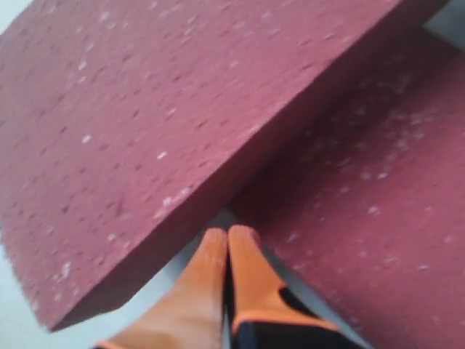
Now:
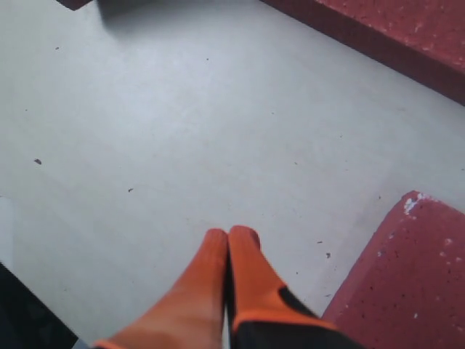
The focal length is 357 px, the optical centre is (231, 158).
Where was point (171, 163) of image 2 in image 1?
out of view
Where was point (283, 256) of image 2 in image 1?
out of view
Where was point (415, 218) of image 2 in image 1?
out of view
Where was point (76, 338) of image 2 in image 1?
out of view
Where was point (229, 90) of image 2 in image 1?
hidden
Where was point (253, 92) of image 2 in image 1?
hidden
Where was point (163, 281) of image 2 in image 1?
out of view
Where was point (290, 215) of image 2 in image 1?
out of view
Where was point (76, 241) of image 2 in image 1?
out of view
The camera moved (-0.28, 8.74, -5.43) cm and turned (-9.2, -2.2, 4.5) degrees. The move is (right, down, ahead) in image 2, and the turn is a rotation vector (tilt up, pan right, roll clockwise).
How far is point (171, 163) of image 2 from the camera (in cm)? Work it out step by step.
Match in image 1: out of view, so can't triangulate
Estimated depth ≈ 29.1 cm
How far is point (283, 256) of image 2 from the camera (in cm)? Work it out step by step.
Match in image 1: out of view, so can't triangulate
Estimated depth ≈ 26.1 cm
